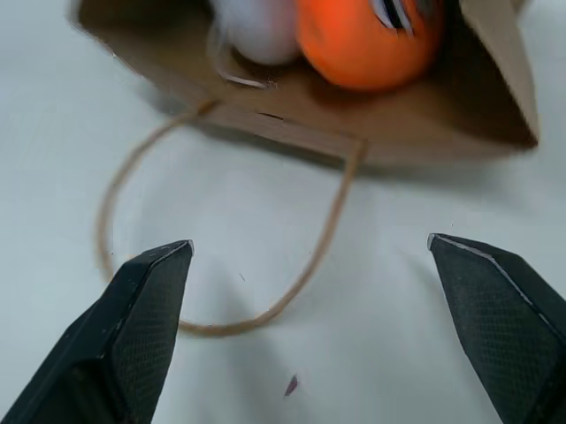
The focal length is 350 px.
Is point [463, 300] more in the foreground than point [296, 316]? yes
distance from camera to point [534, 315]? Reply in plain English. From the viewpoint of this photo, point [534, 315] is 6.2 cm away.
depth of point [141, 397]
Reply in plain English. Point [141, 397] sits 6.7 cm from the camera.
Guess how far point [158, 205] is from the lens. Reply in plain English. Point [158, 205] lies at roughly 16.1 cm from the camera.
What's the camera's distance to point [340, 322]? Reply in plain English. The distance from the camera to point [340, 322] is 12.9 cm.
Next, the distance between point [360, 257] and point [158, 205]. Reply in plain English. The distance separating point [360, 257] and point [158, 205] is roughly 9.3 cm.
